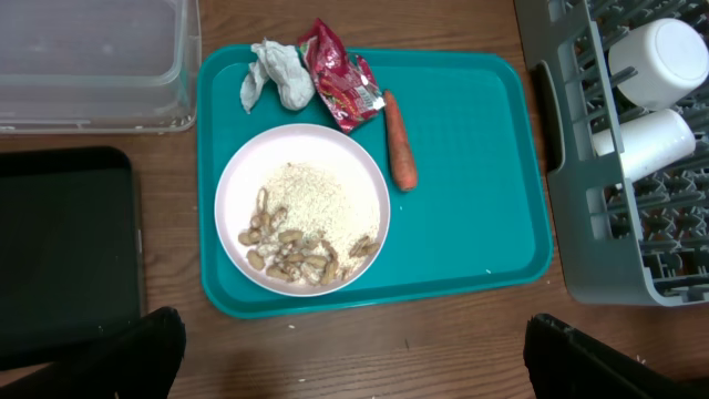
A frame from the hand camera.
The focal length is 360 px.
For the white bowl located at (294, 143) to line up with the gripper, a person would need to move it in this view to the right.
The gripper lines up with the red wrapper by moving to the left.
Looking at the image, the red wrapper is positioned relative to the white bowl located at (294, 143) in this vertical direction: up.
